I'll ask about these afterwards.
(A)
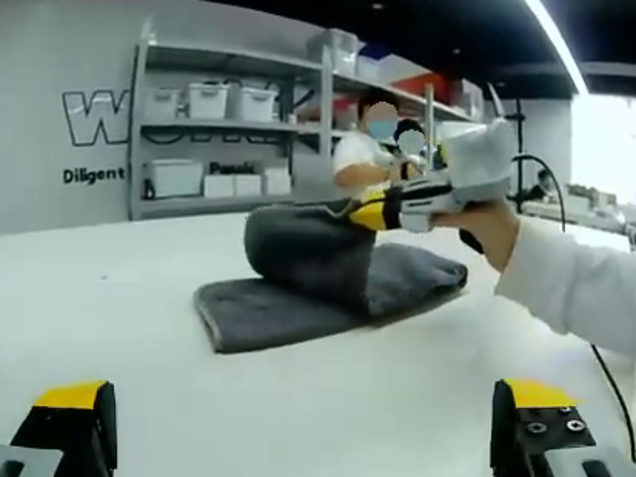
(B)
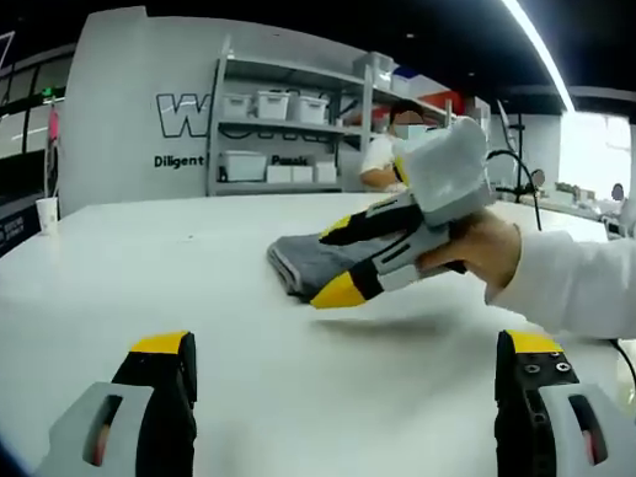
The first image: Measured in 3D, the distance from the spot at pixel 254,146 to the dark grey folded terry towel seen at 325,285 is 2805 millimeters.
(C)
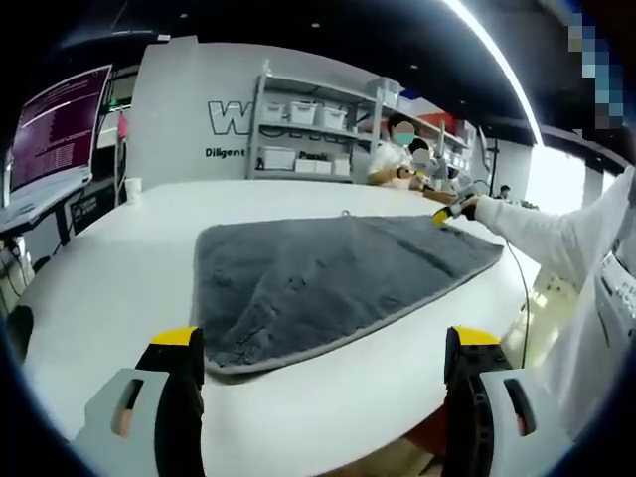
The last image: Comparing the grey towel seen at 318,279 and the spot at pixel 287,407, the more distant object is the grey towel seen at 318,279.
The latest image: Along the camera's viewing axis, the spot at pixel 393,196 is 1111 millimeters out.
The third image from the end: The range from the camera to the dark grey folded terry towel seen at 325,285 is 389 millimeters.
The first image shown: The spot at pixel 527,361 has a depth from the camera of 258 millimeters.
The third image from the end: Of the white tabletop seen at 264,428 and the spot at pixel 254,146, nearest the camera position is the white tabletop seen at 264,428.
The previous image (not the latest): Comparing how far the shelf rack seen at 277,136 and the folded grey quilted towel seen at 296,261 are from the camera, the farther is the shelf rack.
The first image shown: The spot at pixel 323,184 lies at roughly 1918 millimeters from the camera.
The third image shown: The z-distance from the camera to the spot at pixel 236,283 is 218 millimeters.
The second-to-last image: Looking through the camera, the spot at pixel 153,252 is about 376 millimeters away.
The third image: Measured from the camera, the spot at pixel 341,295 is 224 millimeters away.
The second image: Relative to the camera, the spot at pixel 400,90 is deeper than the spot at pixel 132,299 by 2450 millimeters.
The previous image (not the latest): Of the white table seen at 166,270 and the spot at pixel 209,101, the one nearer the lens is the white table seen at 166,270.
